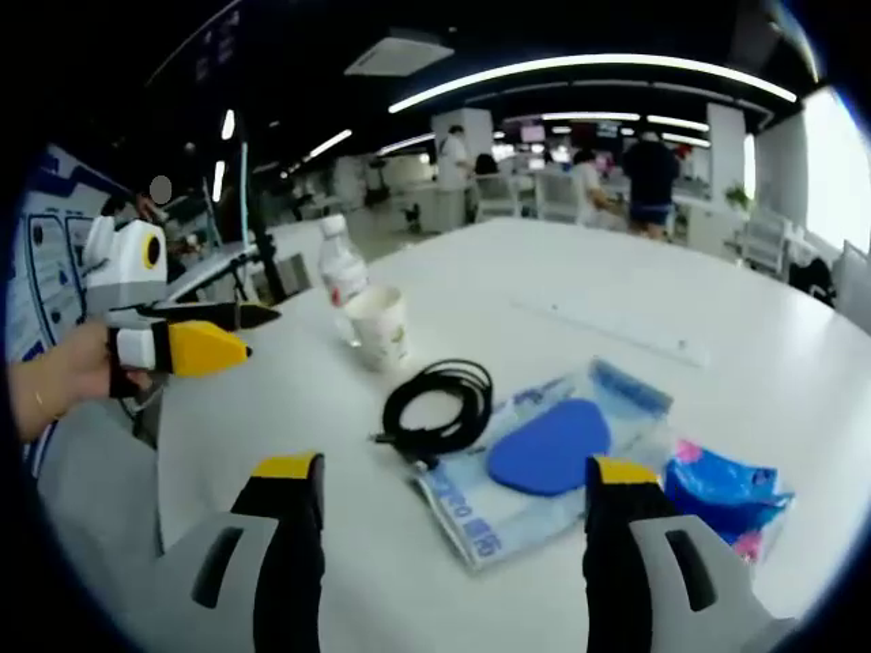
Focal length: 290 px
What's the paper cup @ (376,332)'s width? 6 cm.
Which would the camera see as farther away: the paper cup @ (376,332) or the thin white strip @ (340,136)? The thin white strip.
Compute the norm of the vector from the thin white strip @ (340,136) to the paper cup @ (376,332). 597 cm.
